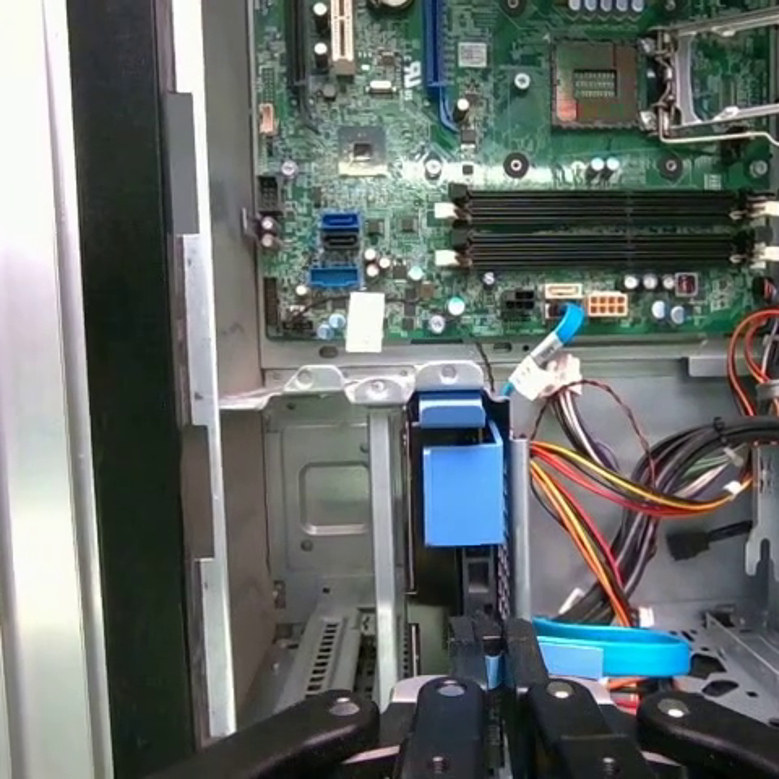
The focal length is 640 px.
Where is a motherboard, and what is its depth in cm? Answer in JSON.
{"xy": [466, 163], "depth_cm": 29.9}
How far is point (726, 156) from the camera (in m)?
0.305
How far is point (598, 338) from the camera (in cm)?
31.3
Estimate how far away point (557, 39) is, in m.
0.296
